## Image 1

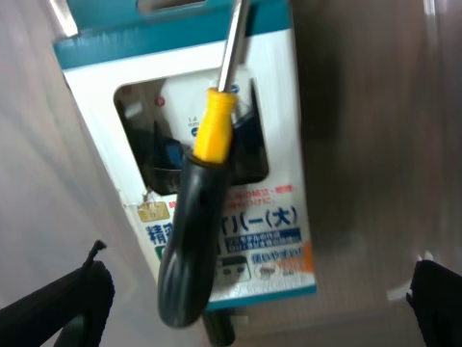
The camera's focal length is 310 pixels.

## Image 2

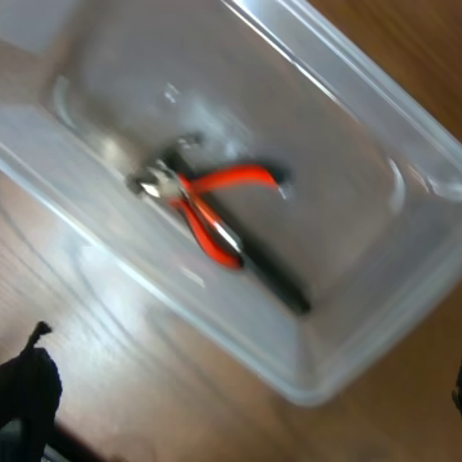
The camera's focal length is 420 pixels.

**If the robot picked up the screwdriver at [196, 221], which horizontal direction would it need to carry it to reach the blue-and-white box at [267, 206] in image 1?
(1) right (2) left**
1

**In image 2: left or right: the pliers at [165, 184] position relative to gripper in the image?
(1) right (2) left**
2

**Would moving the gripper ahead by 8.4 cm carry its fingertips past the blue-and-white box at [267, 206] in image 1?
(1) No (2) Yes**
2

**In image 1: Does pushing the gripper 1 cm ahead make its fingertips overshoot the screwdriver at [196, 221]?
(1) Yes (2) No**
2

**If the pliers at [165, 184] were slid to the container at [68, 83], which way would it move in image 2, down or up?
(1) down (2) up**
2

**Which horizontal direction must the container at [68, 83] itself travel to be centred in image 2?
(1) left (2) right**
2

